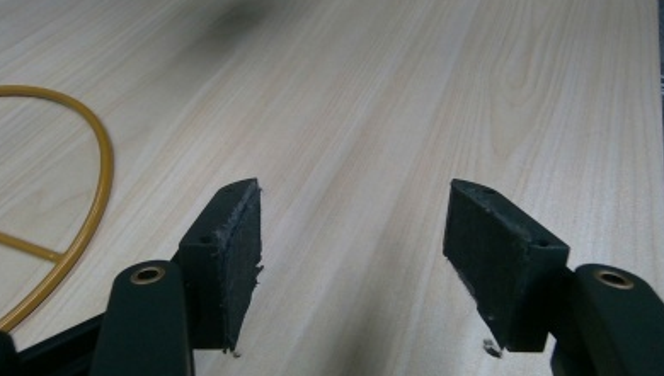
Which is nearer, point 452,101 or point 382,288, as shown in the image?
point 382,288

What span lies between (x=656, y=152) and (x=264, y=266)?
0.191 m

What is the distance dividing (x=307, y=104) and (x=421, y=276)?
0.350 feet

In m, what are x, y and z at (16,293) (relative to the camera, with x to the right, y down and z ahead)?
(-0.125, 0.042, 0.142)

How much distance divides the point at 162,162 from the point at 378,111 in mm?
112

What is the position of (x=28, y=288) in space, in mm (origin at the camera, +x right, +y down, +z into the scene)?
(-121, 40, 143)

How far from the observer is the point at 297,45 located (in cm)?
22.6

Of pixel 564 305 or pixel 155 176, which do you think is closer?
pixel 564 305

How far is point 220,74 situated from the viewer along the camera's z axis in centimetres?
21.2

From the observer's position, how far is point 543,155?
0.587ft

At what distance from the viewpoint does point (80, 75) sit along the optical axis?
21.3 cm

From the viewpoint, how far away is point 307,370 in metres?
0.128

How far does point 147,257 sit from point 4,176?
0.092 m

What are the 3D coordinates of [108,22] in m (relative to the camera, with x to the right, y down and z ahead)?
(-0.150, -0.111, 0.241)

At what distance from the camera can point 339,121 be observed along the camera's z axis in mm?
191

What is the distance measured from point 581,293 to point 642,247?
0.120 meters

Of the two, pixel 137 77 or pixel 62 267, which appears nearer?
pixel 62 267

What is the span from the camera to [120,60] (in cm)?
22.0

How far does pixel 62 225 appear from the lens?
0.520 ft

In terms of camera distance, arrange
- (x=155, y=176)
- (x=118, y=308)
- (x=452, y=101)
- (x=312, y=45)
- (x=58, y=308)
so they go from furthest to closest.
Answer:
(x=312, y=45) → (x=452, y=101) → (x=155, y=176) → (x=58, y=308) → (x=118, y=308)

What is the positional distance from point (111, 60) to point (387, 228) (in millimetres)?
195

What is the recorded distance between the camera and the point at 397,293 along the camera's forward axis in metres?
0.143

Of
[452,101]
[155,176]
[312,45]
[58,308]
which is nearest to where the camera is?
[58,308]
